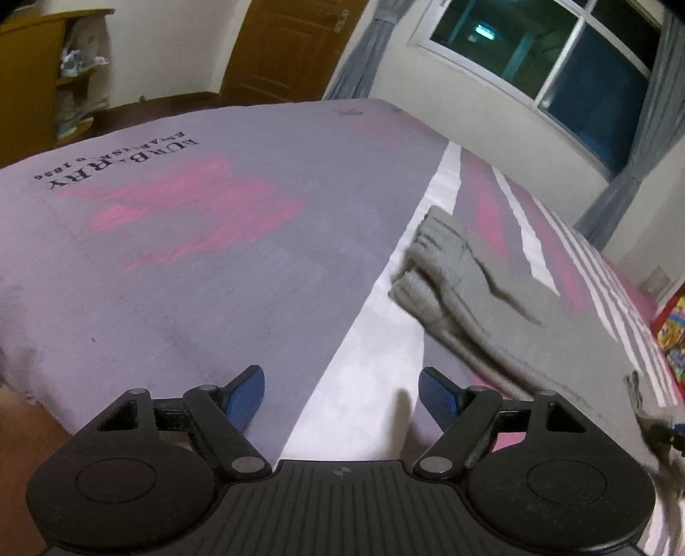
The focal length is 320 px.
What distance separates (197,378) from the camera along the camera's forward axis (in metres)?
0.130

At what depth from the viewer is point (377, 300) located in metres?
0.229

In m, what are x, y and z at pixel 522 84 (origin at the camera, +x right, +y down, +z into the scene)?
(1.130, -1.325, 1.480)

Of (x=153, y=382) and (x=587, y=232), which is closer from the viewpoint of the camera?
(x=153, y=382)

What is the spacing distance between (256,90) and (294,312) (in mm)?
2309

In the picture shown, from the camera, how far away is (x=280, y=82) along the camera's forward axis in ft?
5.990

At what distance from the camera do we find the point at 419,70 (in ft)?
5.226

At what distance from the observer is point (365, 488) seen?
0.178ft

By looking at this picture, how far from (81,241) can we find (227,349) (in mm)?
115

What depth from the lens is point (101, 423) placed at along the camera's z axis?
0.209 ft

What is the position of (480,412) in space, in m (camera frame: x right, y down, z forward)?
(0.040, 0.035, 0.083)

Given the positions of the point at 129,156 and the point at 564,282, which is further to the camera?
the point at 564,282

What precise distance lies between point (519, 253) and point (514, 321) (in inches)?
9.68

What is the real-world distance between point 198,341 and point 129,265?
0.064m

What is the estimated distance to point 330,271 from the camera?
230mm

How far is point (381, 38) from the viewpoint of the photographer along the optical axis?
4.683ft

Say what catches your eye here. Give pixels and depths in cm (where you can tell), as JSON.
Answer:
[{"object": "bed", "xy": [180, 256], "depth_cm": 17.4}, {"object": "curtained window", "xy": [556, 64]}, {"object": "shelf", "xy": [46, 81]}, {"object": "wooden door", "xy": [278, 46], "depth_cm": 167.1}]

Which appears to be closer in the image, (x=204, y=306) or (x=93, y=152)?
(x=204, y=306)
